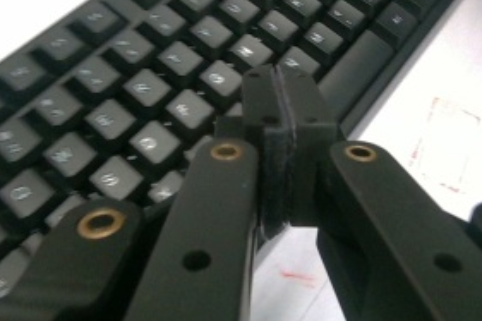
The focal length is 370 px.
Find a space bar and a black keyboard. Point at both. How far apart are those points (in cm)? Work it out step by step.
Space bar: pixel (343, 84), depth ≈ 15.9 cm
Black keyboard: pixel (81, 122), depth ≈ 14.3 cm
Gap across the image ≈ 10.7 cm
Depth gap = 15.9 - 14.3 = 1.6 cm
Distance = √(gap across the image² + depth gap²) = √(10.7² + 1.6²) = 10.8 cm
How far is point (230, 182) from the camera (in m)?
0.070
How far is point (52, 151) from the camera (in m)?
0.133
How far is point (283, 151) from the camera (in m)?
0.087
